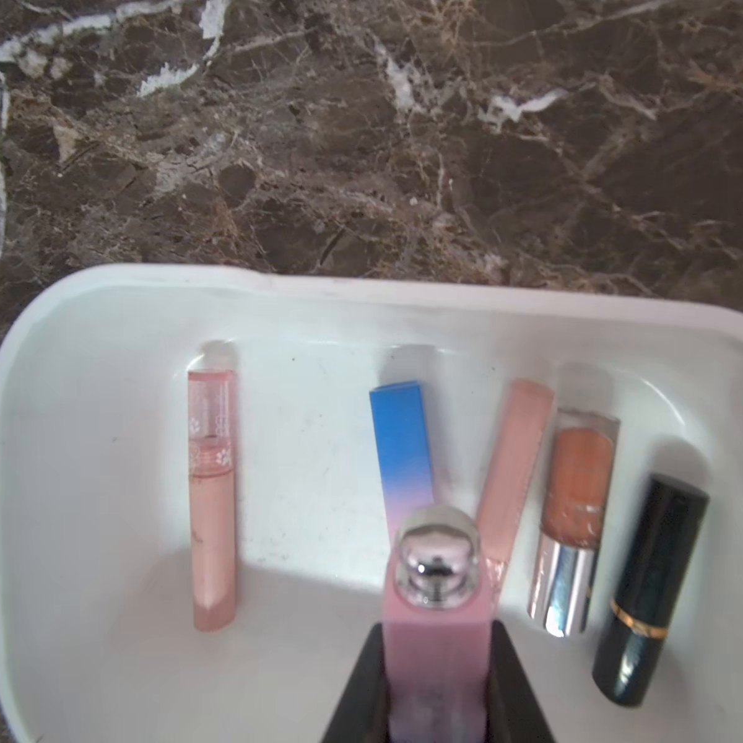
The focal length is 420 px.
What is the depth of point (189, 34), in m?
0.18
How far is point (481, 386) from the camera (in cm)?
16.7
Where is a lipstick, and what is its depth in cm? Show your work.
Location: (587, 431)
Edges: (556, 635), (589, 412)
Size in the image = sqrt((589 - 556)^2 + (635 - 412)^2) = 225 px
True size ≈ 7.7 cm
Distance = focal length * true size / size in the image = 420 * 7.7 / 225 = 14.4 cm
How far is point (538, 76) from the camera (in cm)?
15.8
